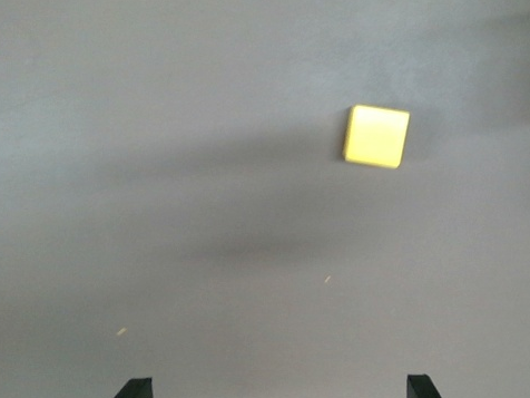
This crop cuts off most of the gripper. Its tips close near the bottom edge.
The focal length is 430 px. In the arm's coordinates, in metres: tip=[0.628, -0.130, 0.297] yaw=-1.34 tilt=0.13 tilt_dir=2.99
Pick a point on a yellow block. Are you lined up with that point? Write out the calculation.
Yellow block: at (376, 130)
Spot straight below the gripper: (309, 216)
Offset right in the picture ≈ 0.063 m
Offset up in the picture ≈ 0.088 m
Picture right, in the arm's axes = (cos(yaw), sin(yaw)) = (cos(-1.34), sin(-1.34)) = (0.229, -0.973)
Picture up, in the arm's axes = (-sin(yaw), cos(yaw)) = (0.973, 0.229)
Move = offset right * picture right + offset up * picture up = 0.063 * (0.229, -0.973) + 0.088 * (0.973, 0.229) = (0.100, -0.041) m
New position = tip + move = (0.628, -0.130) + (0.100, -0.041) = (0.728, -0.171) m
Distance to move = sqrt(0.100^2 + (-0.041)^2) = 0.108 m
Lined up (within 0.02 m)? 0.108 >= 0.02, so no
